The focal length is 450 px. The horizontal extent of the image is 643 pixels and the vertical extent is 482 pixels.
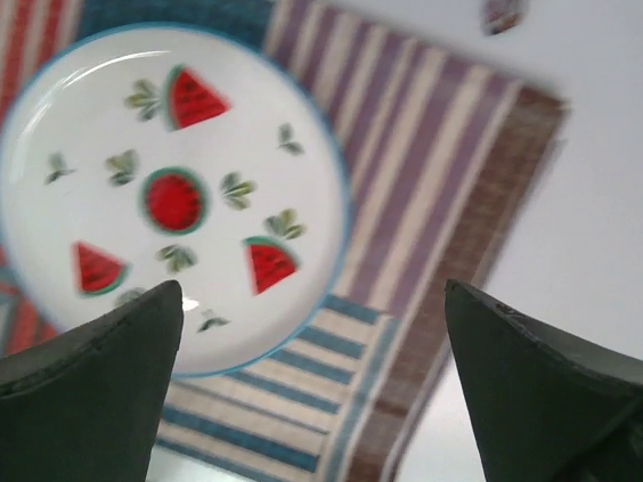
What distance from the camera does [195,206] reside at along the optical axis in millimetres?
266

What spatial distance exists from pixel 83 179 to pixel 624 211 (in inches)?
12.98

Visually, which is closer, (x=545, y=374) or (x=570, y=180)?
(x=545, y=374)

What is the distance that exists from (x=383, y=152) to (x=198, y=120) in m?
0.11

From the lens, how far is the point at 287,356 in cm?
29.6

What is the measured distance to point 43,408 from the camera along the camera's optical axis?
7.4 cm

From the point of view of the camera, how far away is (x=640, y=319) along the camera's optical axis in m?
0.29

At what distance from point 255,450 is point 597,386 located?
281mm

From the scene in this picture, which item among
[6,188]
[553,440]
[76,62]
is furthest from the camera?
[6,188]

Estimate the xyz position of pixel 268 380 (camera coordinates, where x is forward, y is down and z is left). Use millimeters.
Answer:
(300, 94, 36)

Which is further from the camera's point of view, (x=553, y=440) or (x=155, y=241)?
(x=155, y=241)

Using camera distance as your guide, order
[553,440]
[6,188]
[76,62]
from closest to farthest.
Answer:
[553,440] → [76,62] → [6,188]

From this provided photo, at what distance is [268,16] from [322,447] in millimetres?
278

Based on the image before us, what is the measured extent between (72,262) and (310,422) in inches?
7.41

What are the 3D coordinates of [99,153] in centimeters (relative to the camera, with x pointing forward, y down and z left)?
(25.9, -5.2, 13.1)

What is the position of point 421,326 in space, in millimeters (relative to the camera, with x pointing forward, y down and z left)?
(290, 56, -65)

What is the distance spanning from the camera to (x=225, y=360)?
0.28 meters

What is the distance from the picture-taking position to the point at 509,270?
28.1 cm

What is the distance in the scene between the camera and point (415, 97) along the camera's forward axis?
0.26 m

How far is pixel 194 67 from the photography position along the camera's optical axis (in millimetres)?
244

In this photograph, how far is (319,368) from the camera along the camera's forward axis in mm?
298

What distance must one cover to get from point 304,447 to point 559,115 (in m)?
0.27
